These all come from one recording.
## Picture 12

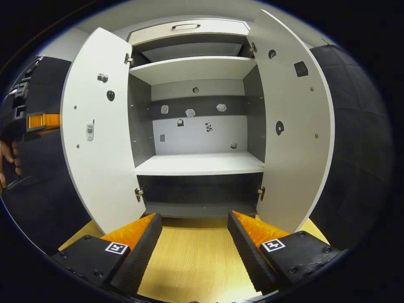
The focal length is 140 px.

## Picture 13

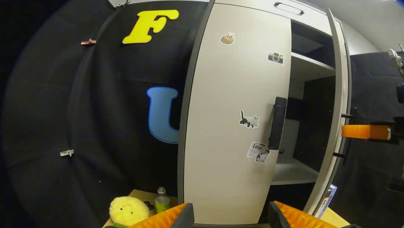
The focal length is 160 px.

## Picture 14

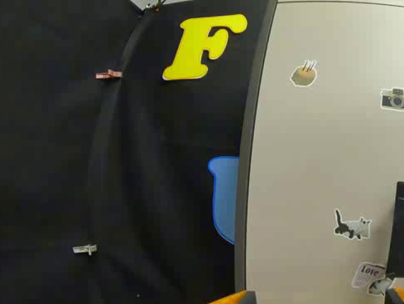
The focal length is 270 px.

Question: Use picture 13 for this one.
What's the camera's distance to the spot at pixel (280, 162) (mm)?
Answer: ~598 mm

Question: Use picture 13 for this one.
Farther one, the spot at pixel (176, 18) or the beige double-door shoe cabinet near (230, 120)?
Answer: the spot at pixel (176, 18)

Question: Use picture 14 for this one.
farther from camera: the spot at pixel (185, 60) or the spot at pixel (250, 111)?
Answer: the spot at pixel (185, 60)

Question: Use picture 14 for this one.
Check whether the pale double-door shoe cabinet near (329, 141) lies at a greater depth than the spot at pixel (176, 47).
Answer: no

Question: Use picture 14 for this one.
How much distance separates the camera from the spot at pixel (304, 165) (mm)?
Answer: ~336 mm

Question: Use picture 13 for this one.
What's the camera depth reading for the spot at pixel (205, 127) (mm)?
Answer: ~377 mm

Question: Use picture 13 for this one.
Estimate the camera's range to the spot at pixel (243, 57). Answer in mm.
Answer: ~372 mm

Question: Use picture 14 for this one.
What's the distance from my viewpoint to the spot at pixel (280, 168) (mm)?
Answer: ~351 mm

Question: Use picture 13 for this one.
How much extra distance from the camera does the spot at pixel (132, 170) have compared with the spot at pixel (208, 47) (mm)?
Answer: ~407 mm

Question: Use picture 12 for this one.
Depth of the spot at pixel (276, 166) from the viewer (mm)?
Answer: ~354 mm

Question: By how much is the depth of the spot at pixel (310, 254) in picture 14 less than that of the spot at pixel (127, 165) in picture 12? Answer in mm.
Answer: 106 mm

